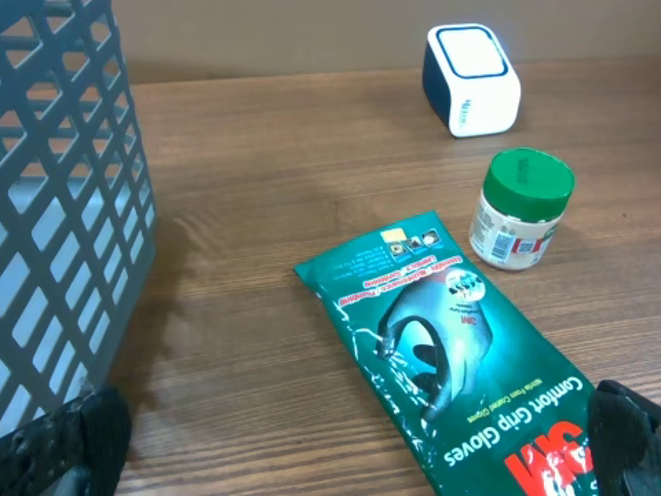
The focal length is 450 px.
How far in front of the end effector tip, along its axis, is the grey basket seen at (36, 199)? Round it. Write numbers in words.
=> Four inches.
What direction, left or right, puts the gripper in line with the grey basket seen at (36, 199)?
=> Left.
